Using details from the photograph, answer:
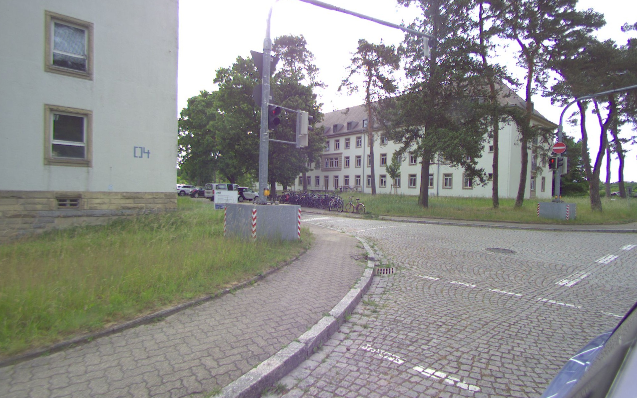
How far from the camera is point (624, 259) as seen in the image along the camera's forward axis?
7.68 meters

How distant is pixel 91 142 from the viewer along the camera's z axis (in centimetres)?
1357

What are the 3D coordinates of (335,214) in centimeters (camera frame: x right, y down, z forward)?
(102, 92, 1999)

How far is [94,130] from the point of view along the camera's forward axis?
13628mm

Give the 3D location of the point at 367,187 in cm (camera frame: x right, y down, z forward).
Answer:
(878, -199, 5944)

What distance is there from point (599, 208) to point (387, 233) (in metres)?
18.6

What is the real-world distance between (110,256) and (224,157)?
1751 inches

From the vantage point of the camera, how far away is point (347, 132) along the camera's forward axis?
62609 millimetres

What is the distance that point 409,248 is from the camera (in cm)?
922

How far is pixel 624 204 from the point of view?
21.5m

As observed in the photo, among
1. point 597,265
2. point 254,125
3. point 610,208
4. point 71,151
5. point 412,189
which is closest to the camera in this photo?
point 597,265

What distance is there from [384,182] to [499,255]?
1950 inches

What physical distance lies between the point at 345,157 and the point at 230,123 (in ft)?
128

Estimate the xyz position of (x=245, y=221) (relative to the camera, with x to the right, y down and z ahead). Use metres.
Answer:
(-1.42, 0.43, 6.49)

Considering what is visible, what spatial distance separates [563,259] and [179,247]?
8.35m

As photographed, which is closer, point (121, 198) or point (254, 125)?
point (121, 198)

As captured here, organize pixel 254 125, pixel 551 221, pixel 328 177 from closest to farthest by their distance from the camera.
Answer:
pixel 551 221
pixel 254 125
pixel 328 177

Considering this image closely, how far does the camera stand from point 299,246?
7.82 metres

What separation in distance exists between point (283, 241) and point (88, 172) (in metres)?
10.5

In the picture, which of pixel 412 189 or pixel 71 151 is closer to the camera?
pixel 71 151

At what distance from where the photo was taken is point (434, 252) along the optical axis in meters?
8.48

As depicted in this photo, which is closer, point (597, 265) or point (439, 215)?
point (597, 265)

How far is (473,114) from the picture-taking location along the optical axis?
2027 centimetres
